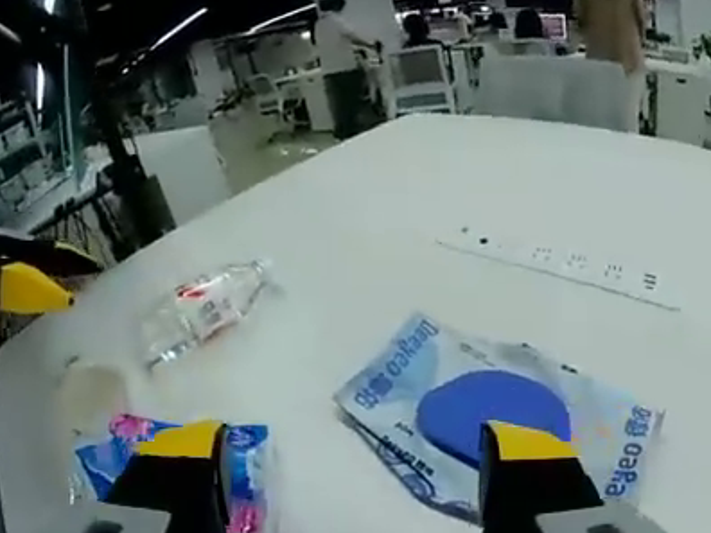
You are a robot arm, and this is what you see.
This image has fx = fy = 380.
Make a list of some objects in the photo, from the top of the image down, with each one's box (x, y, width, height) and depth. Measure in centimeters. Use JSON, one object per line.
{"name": "office chair", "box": [388, 45, 68, 73], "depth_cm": 259.0}
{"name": "office chair", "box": [476, 56, 93, 66], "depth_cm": 90.5}
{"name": "office chair", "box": [557, 57, 80, 76], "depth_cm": 76.7}
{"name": "office chair", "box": [248, 74, 34, 46], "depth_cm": 458.6}
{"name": "white power strip", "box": [436, 228, 244, 82], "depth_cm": 34.3}
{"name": "clear plastic bottle", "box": [140, 260, 129, 106], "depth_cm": 34.5}
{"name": "blue white plastic packet", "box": [334, 312, 329, 208], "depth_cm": 26.7}
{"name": "blue oval object", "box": [417, 370, 154, 97], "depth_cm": 23.0}

